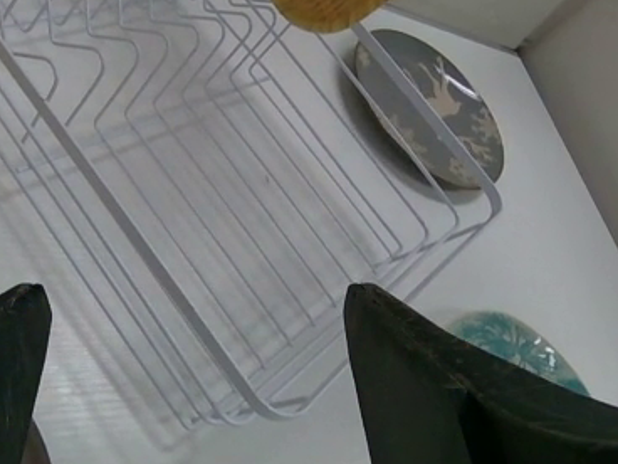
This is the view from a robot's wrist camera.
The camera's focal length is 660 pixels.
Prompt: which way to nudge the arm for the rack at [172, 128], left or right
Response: left

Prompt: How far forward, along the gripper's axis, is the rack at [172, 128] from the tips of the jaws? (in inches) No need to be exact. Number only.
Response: 12

